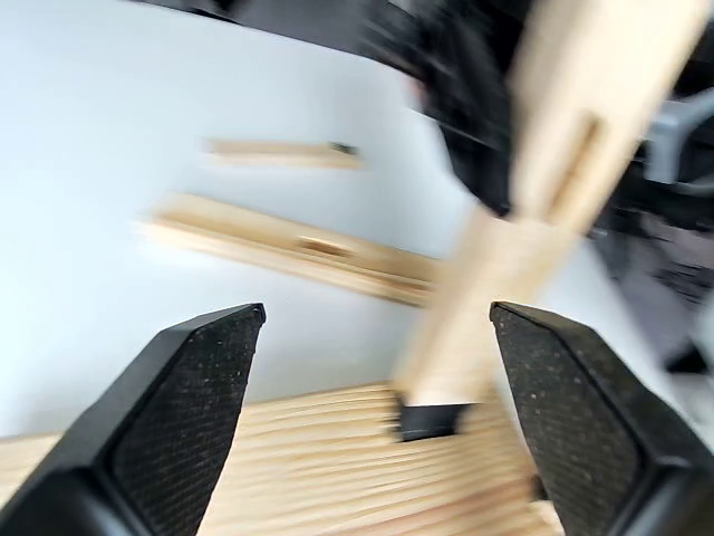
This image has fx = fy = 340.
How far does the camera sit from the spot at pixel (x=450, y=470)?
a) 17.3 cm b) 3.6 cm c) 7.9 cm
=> a)
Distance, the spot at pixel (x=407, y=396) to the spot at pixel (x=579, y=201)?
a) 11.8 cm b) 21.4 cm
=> a)
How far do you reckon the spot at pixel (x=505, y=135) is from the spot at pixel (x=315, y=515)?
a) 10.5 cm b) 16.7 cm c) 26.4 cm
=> b)
